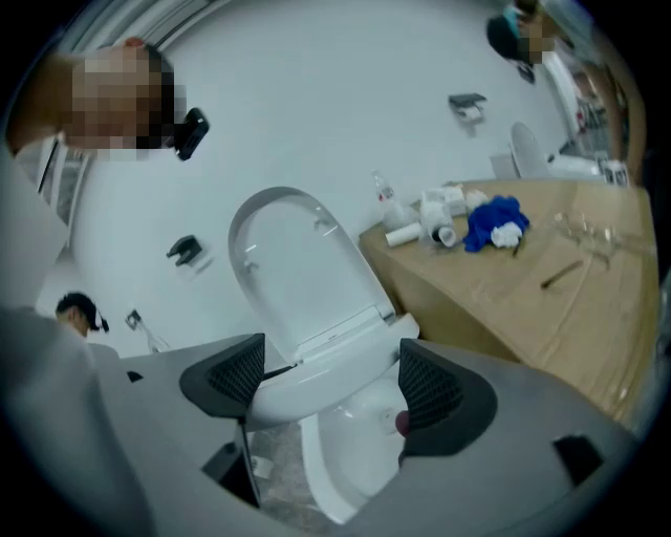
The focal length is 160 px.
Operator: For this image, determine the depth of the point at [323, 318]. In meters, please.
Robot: 0.507
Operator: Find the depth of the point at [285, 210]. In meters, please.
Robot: 0.455
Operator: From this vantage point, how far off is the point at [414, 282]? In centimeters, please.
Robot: 29.9
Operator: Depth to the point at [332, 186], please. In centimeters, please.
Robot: 64.3
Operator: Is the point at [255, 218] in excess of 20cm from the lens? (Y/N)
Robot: Y
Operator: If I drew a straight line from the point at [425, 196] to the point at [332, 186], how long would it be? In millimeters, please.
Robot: 376
